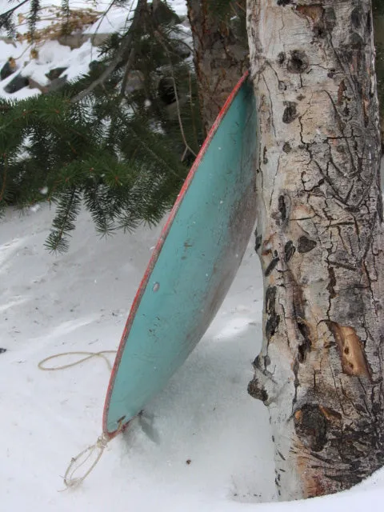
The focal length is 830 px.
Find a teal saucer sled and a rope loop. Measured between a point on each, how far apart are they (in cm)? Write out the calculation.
Teal saucer sled: at (190, 262), depth ≈ 131.4 cm
Rope loop: at (75, 362), depth ≈ 160.1 cm
Difference across the image ≈ 29.5 cm
Depth difference = 160.1 − 131.4 = 28.7 cm
Straight-line distance = √(difference across the image² + depth difference²) = √(29.5² + 28.7²) = 41.2 cm
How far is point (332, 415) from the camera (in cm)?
120.3
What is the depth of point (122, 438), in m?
1.39
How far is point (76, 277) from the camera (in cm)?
206.4
